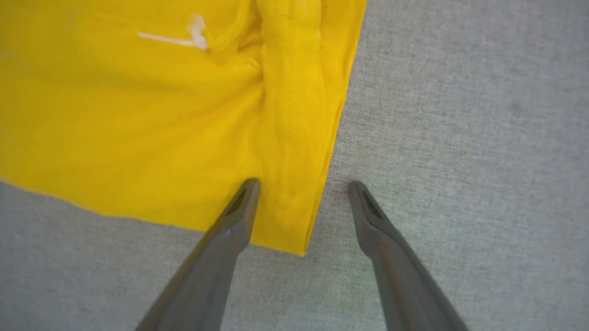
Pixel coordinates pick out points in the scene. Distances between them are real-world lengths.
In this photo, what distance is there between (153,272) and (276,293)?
0.059 meters

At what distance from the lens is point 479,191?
10.2 cm

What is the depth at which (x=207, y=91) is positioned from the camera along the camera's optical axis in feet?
0.300

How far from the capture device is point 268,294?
0.104 m

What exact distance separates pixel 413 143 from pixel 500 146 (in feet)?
0.134

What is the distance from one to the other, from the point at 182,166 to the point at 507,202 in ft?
0.485

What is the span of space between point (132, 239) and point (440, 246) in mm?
143

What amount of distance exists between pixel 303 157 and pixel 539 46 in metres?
0.120

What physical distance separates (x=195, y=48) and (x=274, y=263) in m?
0.097

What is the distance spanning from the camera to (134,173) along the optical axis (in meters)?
0.097

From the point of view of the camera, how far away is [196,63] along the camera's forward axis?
0.089 m

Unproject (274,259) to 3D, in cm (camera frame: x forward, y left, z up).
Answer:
(10.2, 0.9, -4.3)

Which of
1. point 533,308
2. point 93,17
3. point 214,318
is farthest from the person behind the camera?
point 533,308

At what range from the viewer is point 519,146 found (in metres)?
0.100

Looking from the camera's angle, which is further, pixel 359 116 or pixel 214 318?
pixel 359 116

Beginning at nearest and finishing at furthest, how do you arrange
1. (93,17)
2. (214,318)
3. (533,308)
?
(214,318) < (93,17) < (533,308)

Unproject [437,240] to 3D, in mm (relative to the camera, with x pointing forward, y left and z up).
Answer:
(103, -66, -36)

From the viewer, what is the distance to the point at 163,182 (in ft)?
0.318

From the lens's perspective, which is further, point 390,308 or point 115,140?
point 115,140

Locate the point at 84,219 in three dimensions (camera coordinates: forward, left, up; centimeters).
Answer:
(10.3, 9.9, -2.6)

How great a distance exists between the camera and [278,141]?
0.090m

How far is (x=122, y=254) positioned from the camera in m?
0.104

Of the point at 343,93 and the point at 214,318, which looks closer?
the point at 214,318
